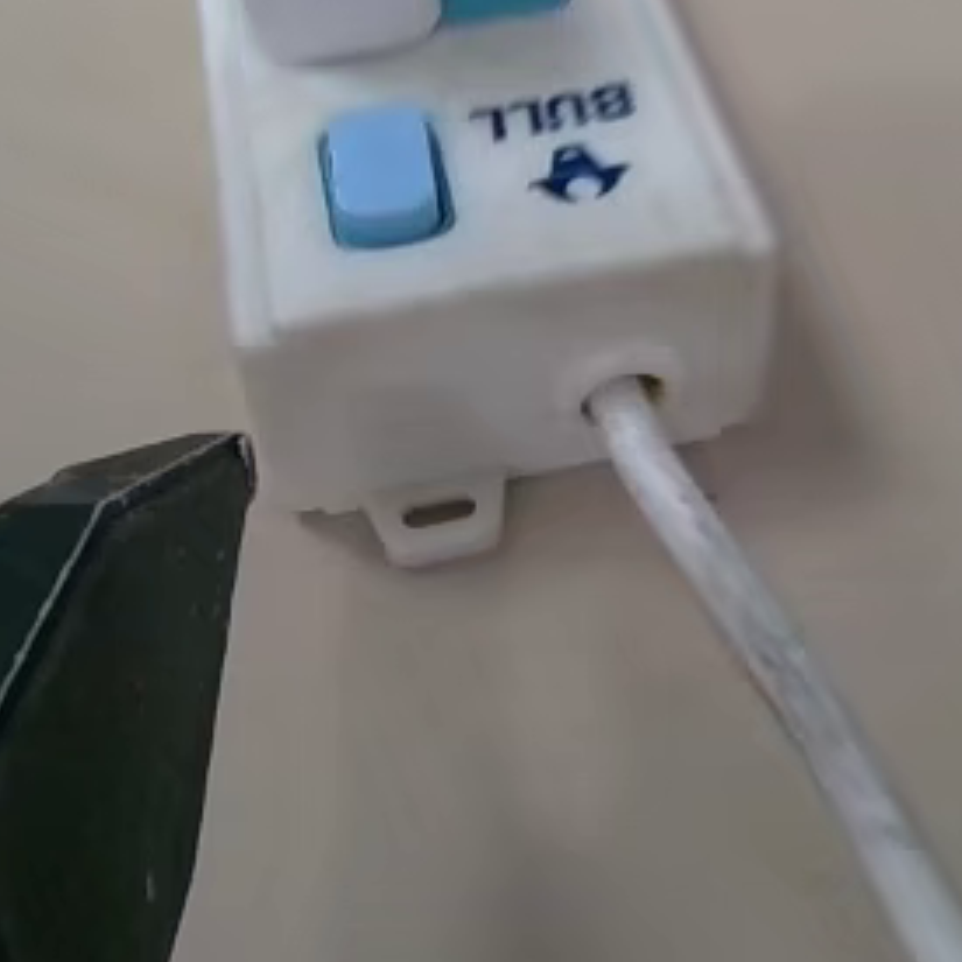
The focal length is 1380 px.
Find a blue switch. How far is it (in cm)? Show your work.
Pixel: (376, 173)
Opposite edges: (323, 187), (443, 167)
Apparent size = sqrt((443 - 323)^2 + (187 - 167)^2) = 122 px
Real size: about 1.2 cm
Depth = focal length * real size / apparent size = 1380 * 1.2 / 122 = 13.6 cm
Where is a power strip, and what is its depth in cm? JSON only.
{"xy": [481, 173], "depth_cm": 14.2}
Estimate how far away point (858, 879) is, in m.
0.129
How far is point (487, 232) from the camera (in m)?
0.137
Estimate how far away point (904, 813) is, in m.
0.119
